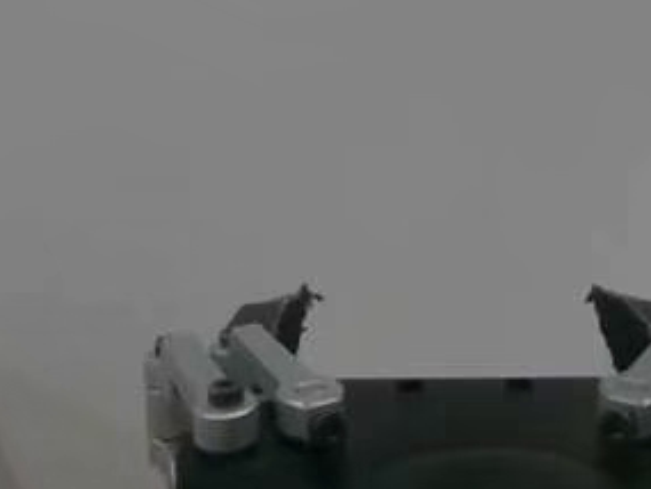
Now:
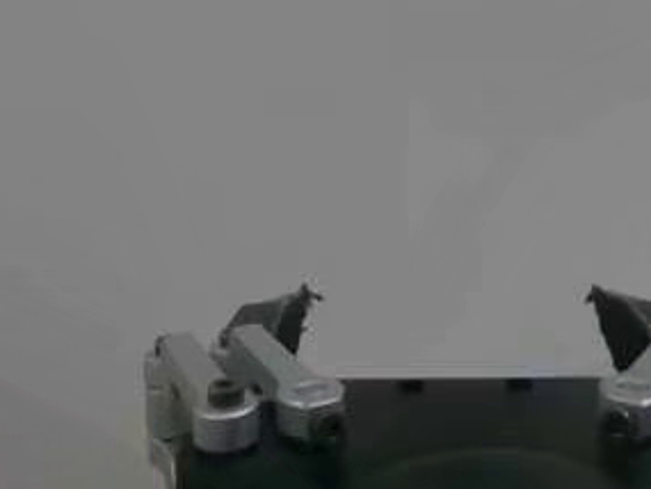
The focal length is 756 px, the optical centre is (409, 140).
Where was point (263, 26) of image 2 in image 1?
[310, 40]
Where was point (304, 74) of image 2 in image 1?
[351, 87]
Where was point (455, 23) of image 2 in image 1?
[500, 35]
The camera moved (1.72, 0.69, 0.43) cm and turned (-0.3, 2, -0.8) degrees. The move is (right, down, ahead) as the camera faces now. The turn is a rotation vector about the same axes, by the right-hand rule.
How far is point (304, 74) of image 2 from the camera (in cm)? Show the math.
In image 1: (351, 87)
Lens distortion: small
Corrected for the turn = (351, 87) rotated by (0.3, -2, 0.8) degrees = (325, 82)
Disparity in x = 325 - 304 = 21 px
Pixels from centre = 325 - 409 = -84 px
Depth = (focal length * move right - pixels from centre * move ahead) / disparity = (756 * 1.72 - (-84) * 0.43) / 21 = (1300.32 - (-36.12)) / 21 = 1336.44 / 21 = 63.6 cm
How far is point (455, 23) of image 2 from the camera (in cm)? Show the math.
In image 1: (500, 35)
Lens distortion: small
Corrected for the turn = (500, 35) rotated by (0.3, -2, 0.8) degrees = (475, 32)
Disparity in x = 475 - 455 = 20 px
Pixels from centre = 475 - 409 = 66 px
Depth = (focal length * move right - pixels from centre * move ahead) / disparity = (756 * 1.72 - 66 * 0.43) / 20 = (1300.32 - 28.38) / 20 = 1271.94 / 20 = 63.6 cm
